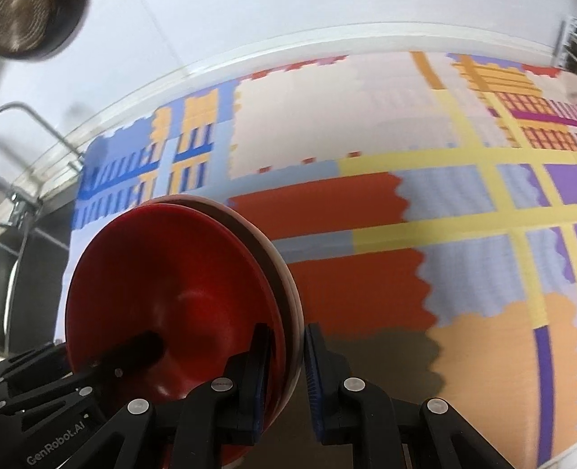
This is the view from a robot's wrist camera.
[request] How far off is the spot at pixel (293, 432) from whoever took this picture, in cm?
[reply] around 18.2 cm
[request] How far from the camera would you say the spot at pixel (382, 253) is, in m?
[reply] around 0.233 m
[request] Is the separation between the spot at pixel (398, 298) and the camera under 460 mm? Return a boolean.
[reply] true
